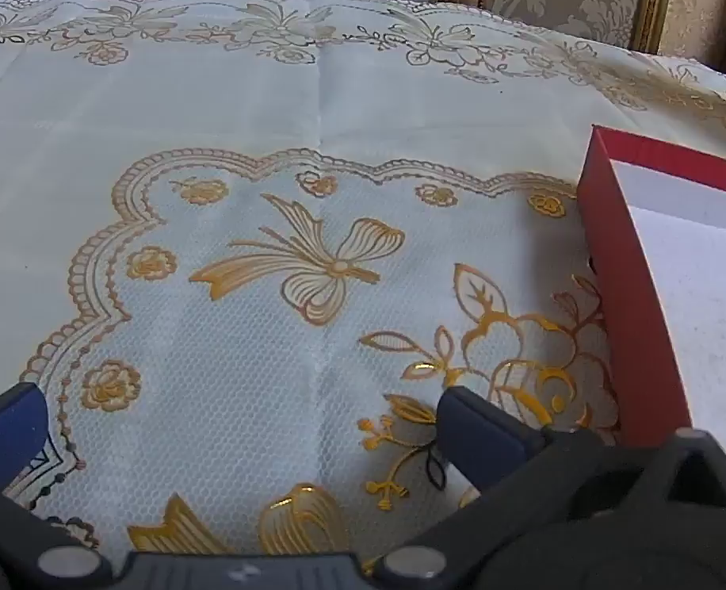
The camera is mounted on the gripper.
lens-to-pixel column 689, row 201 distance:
25.8 cm
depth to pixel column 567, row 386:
18.0 cm
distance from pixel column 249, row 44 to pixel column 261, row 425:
29.3 cm
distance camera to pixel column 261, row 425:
15.4 cm
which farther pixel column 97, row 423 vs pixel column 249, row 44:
pixel column 249, row 44
